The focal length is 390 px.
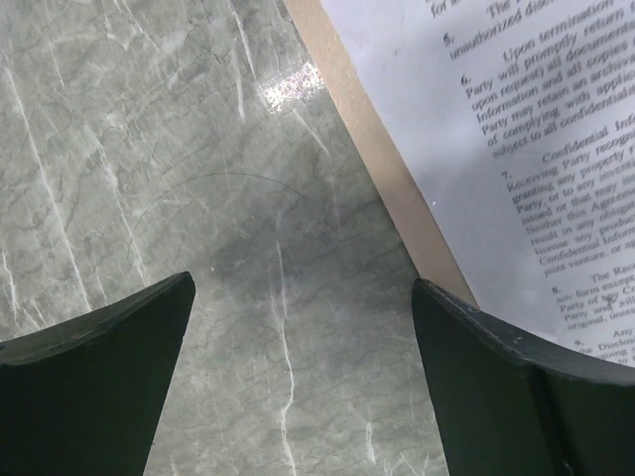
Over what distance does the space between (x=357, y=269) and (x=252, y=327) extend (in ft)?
0.19

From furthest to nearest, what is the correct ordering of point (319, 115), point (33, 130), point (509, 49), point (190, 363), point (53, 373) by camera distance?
point (190, 363) > point (33, 130) > point (319, 115) > point (509, 49) > point (53, 373)

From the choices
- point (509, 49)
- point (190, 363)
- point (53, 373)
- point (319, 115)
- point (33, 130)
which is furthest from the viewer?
point (190, 363)

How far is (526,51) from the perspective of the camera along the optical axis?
0.11m

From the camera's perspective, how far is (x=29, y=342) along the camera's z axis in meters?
0.08

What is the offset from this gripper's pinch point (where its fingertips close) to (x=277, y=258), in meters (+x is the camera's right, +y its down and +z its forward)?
(-0.010, -0.010, 0.012)

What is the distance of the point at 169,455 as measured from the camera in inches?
9.07

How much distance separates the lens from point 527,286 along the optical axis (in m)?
0.14

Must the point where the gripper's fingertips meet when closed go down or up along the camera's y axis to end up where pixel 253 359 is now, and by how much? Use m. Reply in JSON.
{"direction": "down", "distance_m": 0.039}

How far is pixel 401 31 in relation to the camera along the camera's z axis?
11.9 centimetres

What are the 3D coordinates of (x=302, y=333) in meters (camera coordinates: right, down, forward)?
(-0.006, 0.042, 0.174)

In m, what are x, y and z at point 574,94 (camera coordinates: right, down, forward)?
(0.078, -0.044, 0.115)

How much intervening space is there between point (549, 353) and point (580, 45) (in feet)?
0.30

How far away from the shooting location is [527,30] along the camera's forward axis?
0.368 feet

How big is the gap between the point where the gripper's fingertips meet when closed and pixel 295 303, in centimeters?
2.2

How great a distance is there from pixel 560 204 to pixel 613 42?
0.158 ft

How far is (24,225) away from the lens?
0.610ft

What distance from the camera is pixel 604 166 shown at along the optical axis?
12.1cm

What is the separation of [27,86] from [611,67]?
20.9 centimetres

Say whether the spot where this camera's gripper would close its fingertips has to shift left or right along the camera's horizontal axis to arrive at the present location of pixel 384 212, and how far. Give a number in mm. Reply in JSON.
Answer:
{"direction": "right", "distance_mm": 31}

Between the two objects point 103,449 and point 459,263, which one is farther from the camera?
point 459,263

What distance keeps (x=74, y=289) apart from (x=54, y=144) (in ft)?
0.24

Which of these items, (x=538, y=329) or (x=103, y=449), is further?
(x=538, y=329)

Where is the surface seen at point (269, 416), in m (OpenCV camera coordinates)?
(-0.024, 0.091, 0.199)

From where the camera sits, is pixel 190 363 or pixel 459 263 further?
pixel 190 363

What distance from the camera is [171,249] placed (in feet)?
0.56

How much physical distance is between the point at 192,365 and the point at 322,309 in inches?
3.15
